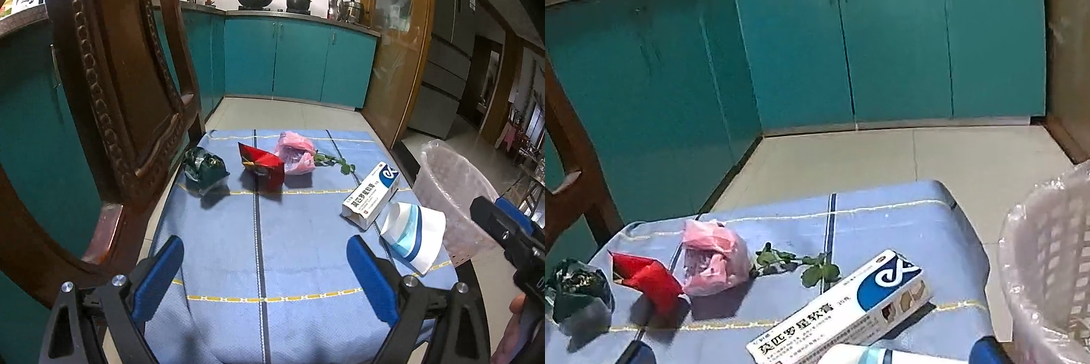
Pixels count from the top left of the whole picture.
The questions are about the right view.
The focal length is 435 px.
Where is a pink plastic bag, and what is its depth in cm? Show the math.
Pixel: (714, 255)
Opposite edges: (705, 221), (720, 293)
Size in the image = √((720 - 705)² + (293 - 221)²) = 74 px
Real size ≈ 6.4 cm
Distance = focal length × real size / size in the image = 435 × 6.4 / 74 = 37.6 cm
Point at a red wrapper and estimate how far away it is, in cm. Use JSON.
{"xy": [650, 280], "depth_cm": 33.9}
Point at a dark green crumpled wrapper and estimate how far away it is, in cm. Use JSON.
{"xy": [578, 293], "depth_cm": 34.9}
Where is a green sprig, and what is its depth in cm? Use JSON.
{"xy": [821, 271], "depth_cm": 37.0}
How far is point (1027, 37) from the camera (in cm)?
148.8
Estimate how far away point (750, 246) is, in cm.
43.5
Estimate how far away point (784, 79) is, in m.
1.77
